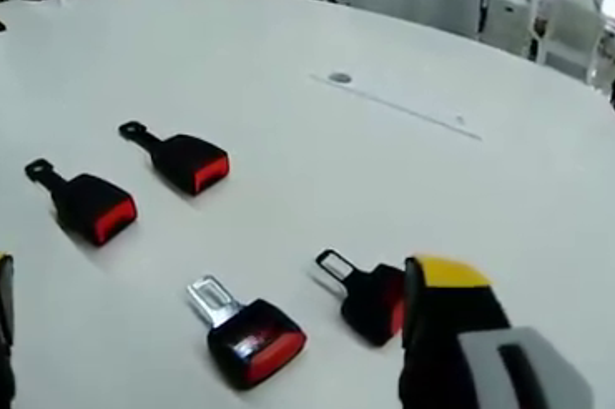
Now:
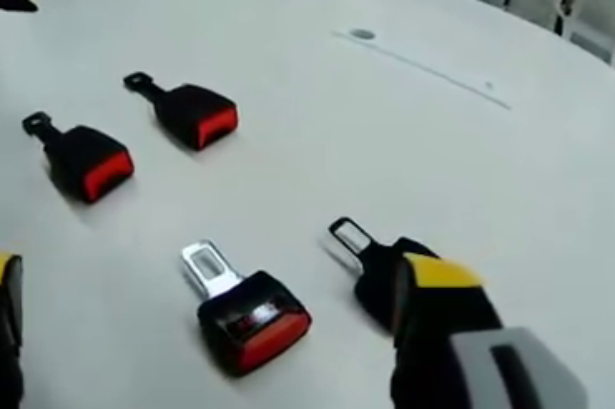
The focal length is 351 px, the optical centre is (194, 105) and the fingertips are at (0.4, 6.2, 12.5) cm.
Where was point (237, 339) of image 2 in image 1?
[244, 357]
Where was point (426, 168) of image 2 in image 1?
[402, 201]
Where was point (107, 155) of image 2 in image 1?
[113, 202]
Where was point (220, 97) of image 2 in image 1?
[212, 146]
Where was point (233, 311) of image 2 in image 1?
[239, 334]
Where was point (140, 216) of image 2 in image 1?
[146, 257]
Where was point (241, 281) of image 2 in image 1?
[242, 309]
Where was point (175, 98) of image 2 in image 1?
[170, 147]
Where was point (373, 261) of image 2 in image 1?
[355, 286]
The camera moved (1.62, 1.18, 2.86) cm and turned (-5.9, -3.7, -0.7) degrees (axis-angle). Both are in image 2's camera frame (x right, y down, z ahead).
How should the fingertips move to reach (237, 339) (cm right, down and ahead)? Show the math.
In image 1: (244, 357)
Lens distortion: too large to triangulate
Depth ≈ 14.3 cm
Right of the camera ≈ 2.1 cm
Down from the camera ≈ 11.5 cm
Offset = (right, down, depth) − fingertips = (2.1, 11.5, 14.3) − (0.4, 6.2, 12.5) = (1.7, 5.3, 1.8) cm
Between the fingers? no
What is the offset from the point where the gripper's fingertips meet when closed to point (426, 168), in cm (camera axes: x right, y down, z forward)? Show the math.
In image 1: (402, 201)
Lens distortion: too large to triangulate
Depth ≈ 25.7 cm
Right of the camera ≈ 20.4 cm
Down from the camera ≈ 5.6 cm
Offset = (right, down, depth) − fingertips = (20.4, 5.6, 25.7) − (0.4, 6.2, 12.5) = (20.0, -0.6, 13.2) cm
Between the fingers? no
